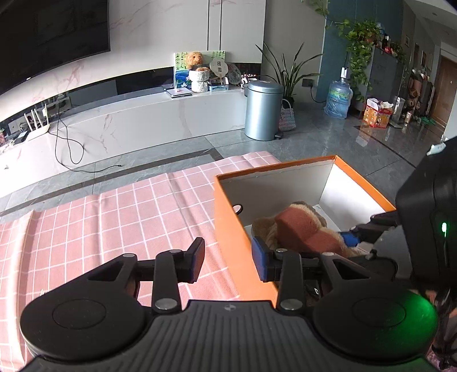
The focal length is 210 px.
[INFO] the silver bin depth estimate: 1.344m
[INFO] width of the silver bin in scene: 0.242m
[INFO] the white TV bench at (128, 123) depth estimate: 1.186m
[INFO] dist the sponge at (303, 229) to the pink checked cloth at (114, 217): 0.318m
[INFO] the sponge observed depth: 0.224m
